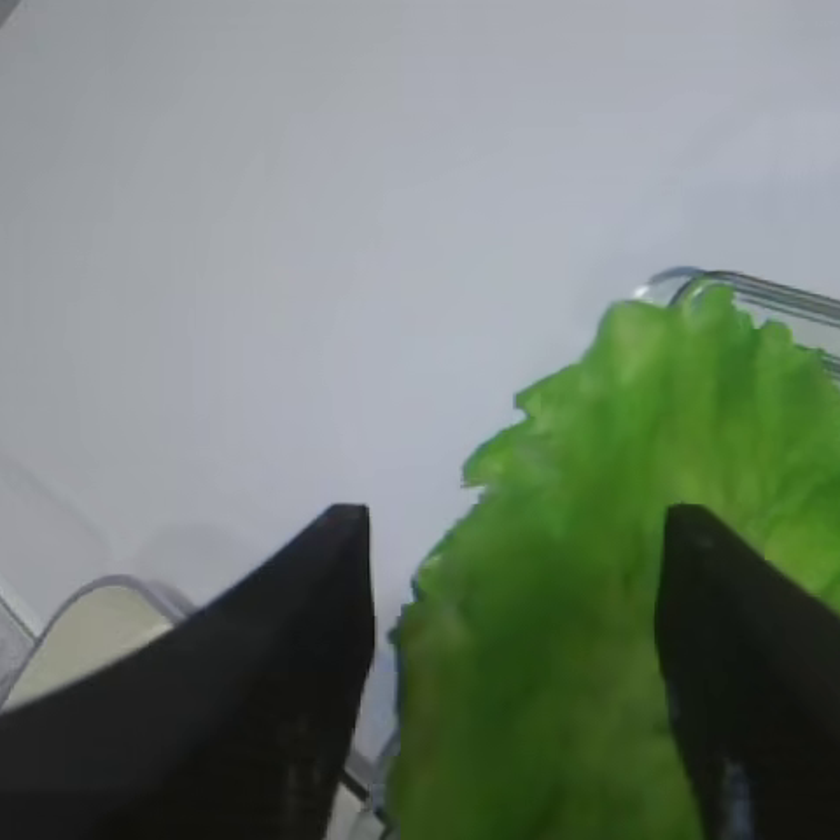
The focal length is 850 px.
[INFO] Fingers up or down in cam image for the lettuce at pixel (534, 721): down
